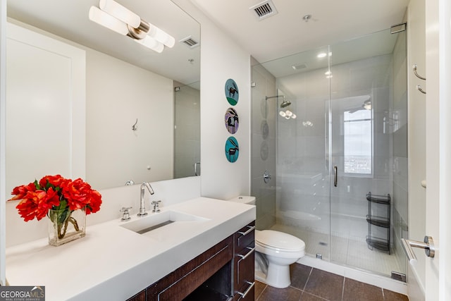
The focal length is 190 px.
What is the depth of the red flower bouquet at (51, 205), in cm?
83.3
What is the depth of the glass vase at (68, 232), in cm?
86.3
